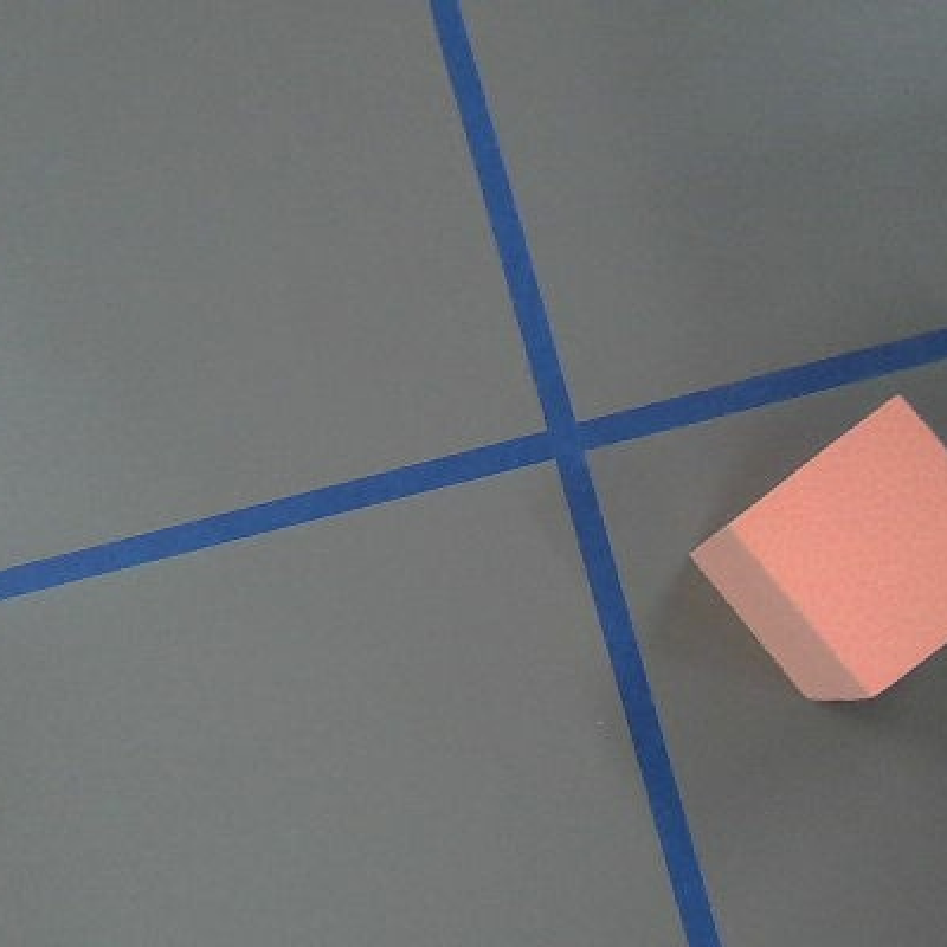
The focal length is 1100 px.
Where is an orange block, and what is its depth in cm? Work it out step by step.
Position in the image: (867, 550)
Edges: (797, 469), (937, 650)
Size in the image = √((937 − 797)² + (650 − 469)²) = 229 px
Actual size ≈ 6.3 cm
Distance = focal length × actual size ÷ size in the image = 1100 × 6.3 ÷ 229 = 30.3 cm
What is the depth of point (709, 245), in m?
0.38
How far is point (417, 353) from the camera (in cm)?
38.1
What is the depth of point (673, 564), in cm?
36.8
